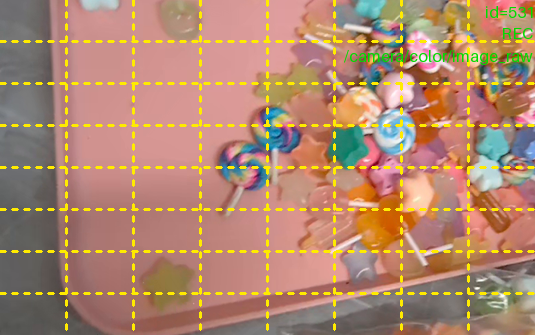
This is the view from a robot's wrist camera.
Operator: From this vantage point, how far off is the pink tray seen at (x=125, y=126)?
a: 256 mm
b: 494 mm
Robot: a: 256 mm
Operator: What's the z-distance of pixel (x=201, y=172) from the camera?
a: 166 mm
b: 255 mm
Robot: b: 255 mm
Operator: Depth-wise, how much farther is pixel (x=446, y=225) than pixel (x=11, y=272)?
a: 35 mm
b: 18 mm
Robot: a: 35 mm
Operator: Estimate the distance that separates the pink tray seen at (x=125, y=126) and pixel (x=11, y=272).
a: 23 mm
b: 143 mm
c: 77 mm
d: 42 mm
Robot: c: 77 mm
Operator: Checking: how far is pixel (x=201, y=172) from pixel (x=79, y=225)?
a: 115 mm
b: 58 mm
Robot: b: 58 mm
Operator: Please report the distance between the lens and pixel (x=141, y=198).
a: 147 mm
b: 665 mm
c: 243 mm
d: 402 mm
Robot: c: 243 mm
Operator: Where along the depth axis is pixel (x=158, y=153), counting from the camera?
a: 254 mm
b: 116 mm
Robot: a: 254 mm
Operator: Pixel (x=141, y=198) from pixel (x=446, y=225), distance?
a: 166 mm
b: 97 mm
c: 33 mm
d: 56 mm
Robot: a: 166 mm
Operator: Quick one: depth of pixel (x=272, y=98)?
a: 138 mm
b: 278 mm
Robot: b: 278 mm
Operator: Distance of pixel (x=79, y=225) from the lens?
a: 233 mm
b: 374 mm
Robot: a: 233 mm
